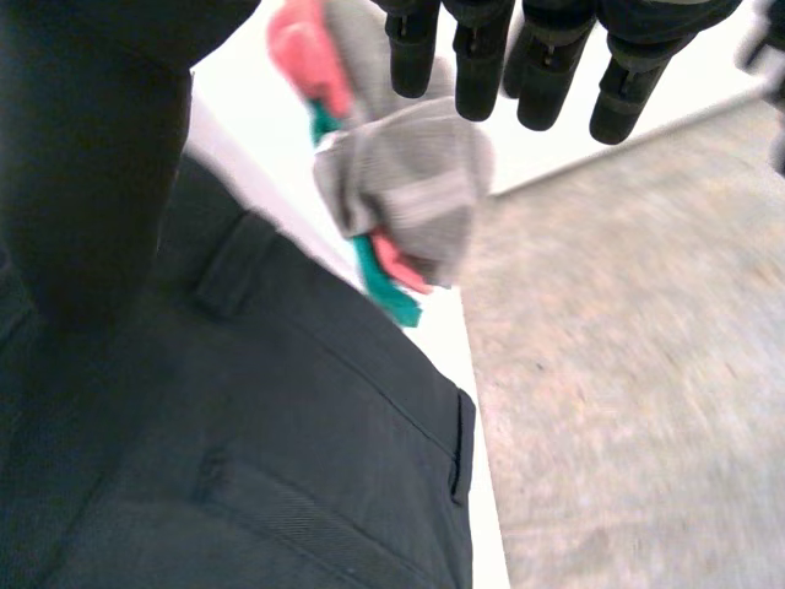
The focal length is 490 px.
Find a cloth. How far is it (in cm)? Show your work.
Position in the image: (303, 54)
Edge pixels: (281, 69), (334, 52)
Apparent size = √((334 - 281)² + (69 - 52)²) = 56 px
Actual size ≈ 5.2 cm
Depth = focal length × actual size / apparent size = 490 × 5.2 / 56 = 45.5 cm
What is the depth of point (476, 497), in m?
0.557
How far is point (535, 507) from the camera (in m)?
0.599
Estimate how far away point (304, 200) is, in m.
0.393
